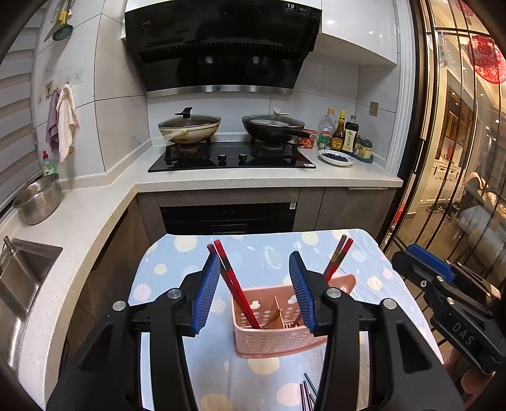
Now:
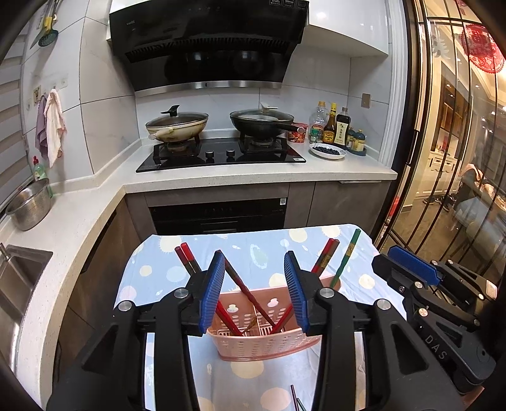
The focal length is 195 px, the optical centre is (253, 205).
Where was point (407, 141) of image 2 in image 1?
[413, 149]
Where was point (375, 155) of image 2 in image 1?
[382, 163]
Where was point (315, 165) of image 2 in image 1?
[324, 171]
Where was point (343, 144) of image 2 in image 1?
[351, 151]
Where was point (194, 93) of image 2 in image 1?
[205, 96]
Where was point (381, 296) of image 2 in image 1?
[388, 296]
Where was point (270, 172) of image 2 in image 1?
[281, 177]
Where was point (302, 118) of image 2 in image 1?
[311, 124]
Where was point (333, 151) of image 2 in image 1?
[341, 158]
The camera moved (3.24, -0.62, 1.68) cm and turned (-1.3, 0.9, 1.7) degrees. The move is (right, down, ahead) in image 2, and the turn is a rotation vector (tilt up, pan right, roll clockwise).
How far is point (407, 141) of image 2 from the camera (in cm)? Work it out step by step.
Match in image 1: (413, 149)
Lens distortion: too large to triangulate
Estimated depth ≈ 78.3 cm
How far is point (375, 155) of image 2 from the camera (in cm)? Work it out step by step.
Match in image 1: (382, 163)
Lens distortion: too large to triangulate
Estimated depth ≈ 98.7 cm
